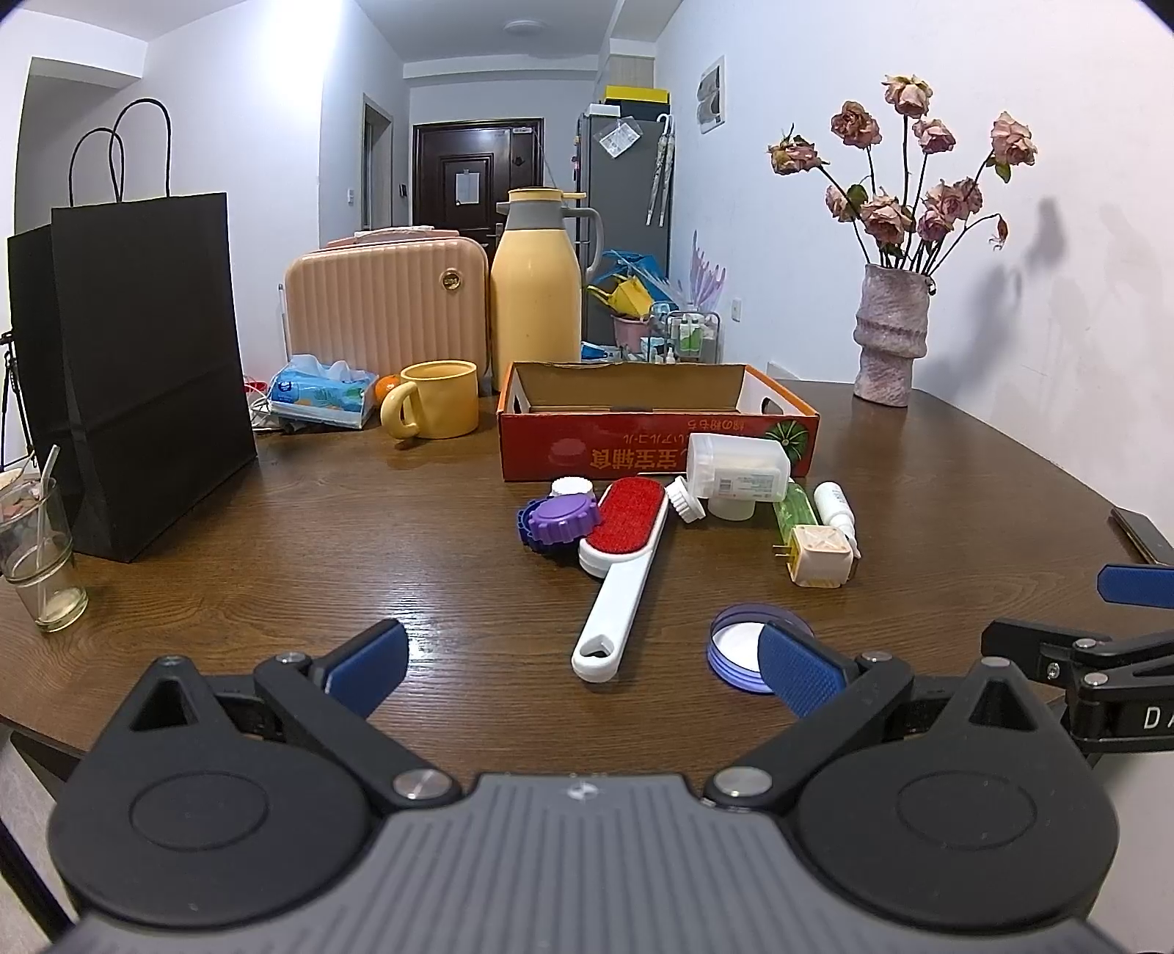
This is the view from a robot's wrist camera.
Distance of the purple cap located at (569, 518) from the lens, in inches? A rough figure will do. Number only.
15

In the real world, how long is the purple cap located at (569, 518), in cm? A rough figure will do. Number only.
5

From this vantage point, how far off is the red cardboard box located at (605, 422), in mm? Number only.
511

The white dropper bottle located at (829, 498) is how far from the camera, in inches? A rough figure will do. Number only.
18

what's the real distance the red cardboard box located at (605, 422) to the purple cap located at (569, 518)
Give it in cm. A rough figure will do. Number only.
15

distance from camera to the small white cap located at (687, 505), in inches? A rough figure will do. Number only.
18

